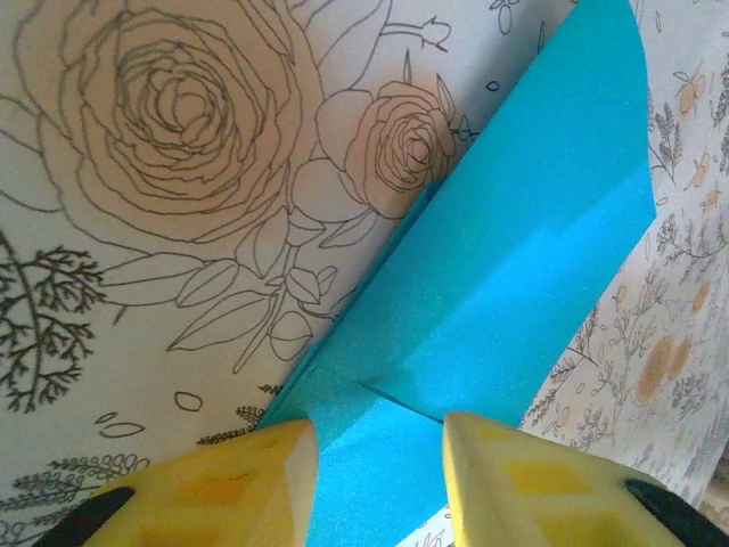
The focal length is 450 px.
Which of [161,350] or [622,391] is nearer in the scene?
[161,350]

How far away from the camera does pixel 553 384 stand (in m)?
0.161

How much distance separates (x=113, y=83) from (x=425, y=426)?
98 millimetres

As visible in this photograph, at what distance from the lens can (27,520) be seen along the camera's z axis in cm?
6.4

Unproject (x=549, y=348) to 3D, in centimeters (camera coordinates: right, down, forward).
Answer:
(5.4, 2.2, 13.3)

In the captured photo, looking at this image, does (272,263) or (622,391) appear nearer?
(272,263)

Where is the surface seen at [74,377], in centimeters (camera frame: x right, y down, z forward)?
(-4.2, 1.5, 6.2)

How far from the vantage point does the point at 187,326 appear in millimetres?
71

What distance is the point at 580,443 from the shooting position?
7.76 inches

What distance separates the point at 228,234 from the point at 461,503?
6.0 centimetres

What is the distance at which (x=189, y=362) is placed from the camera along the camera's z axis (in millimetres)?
73

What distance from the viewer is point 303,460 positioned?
8.3 centimetres

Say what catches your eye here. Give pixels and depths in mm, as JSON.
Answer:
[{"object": "folded paper", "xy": [513, 261], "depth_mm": 107}]

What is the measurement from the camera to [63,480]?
6.5cm

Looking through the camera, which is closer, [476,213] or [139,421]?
[139,421]

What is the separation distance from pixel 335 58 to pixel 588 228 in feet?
0.277

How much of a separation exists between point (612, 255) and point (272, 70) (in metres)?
0.117

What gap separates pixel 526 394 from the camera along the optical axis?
13.8 centimetres
